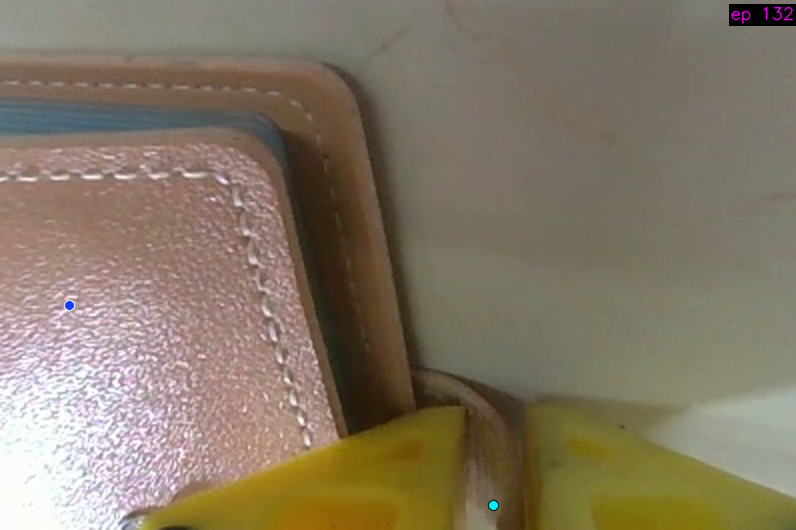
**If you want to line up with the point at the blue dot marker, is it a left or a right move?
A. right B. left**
B. left

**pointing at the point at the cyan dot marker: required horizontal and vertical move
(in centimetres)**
Left by 0.0 cm and down by 0.4 cm.

